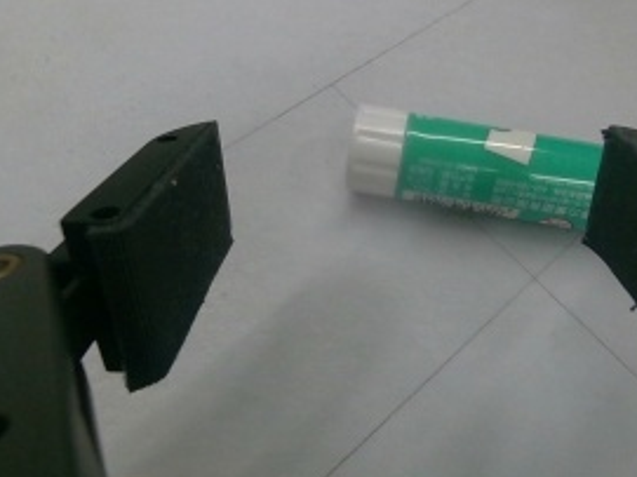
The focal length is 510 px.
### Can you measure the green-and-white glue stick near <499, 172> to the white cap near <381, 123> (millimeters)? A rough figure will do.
35 mm

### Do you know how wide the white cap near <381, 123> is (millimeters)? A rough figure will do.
14 mm

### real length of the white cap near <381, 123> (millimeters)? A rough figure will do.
24 mm

